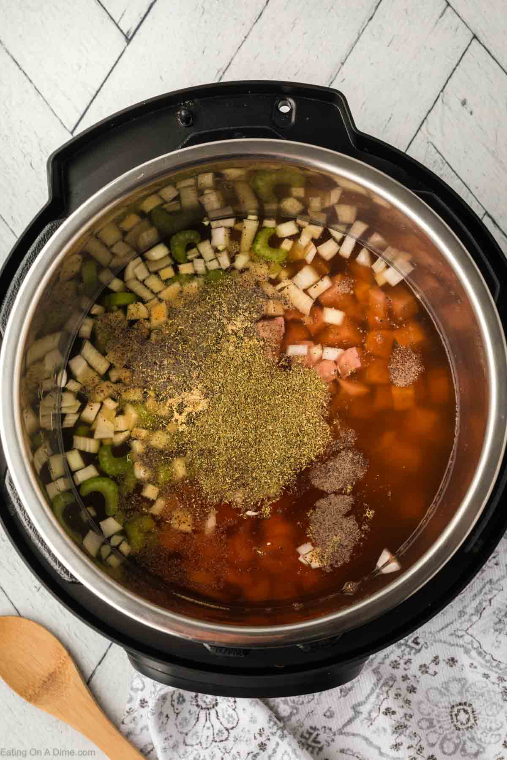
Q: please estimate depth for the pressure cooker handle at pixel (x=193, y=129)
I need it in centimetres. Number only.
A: 43.3
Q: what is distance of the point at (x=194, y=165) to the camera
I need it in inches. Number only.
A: 16.8
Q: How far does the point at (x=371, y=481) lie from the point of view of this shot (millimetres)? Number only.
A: 485
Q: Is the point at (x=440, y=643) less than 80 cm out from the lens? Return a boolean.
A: true
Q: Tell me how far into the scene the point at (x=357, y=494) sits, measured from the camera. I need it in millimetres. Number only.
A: 484
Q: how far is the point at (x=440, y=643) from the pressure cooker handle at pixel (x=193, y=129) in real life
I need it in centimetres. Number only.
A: 27.6
